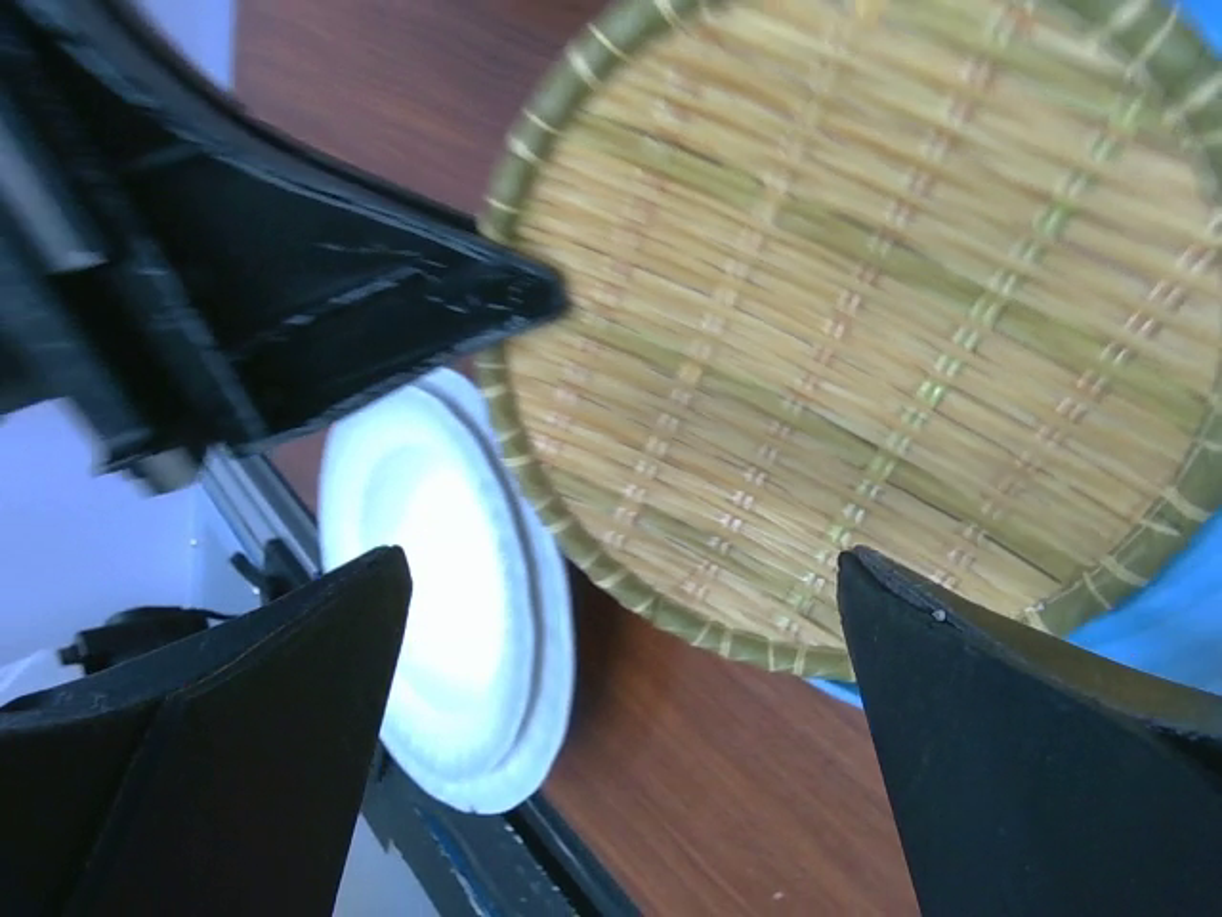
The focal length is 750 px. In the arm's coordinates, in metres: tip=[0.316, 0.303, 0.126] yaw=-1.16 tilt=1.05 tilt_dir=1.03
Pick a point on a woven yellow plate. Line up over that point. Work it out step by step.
Woven yellow plate: at (884, 253)
Where the gripper would land: (869, 510)
Gap right in the image ≈ 0.004 m
Gap up in the image ≈ 0.074 m
Image right, in the arm's axes = (cos(yaw), sin(yaw)) = (cos(-1.16), sin(-1.16)) = (0.399, -0.917)
Image up, in the arm's axes = (-sin(yaw), cos(yaw)) = (0.917, 0.399)
Move = gap right × image right + gap up × image up = 0.004 × (0.399, -0.917) + 0.074 × (0.917, 0.399) = (0.069, 0.026) m
Goal = tip + move = (0.316, 0.303) + (0.069, 0.026) = (0.385, 0.329) m
Distance to move = √(0.069² + 0.026²) = 0.074 m
Lined up already (within 0.02 m)? 0.074 ≥ 0.02, so no
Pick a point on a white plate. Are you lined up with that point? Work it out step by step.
White plate: at (413, 482)
Where the gripper would land: (869, 510)
Gap right in the image ≈ -0.226 m
Gap up in the image ≈ -0.006 m (measured in the arm's xy plane; from this camera angle, the point appears above the landing spot)
Image right, in the arm's axes = (cos(yaw), sin(yaw)) = (cos(-1.16), sin(-1.16)) = (0.399, -0.917)
Image up, in the arm's axes = (-sin(yaw), cos(yaw)) = (0.917, 0.399)
Move = gap right × image right + gap up × image up = -0.226 × (0.399, -0.917) + (-0.006) × (0.917, 0.399) = (-0.096, 0.205) m
Goal = tip + move = (0.316, 0.303) + (-0.096, 0.205) = (0.220, 0.508) m
Distance to move = √((-0.096)² + 0.205²) = 0.226 m
Lined up (within 0.02 m)? 0.226 ≥ 0.02, so no
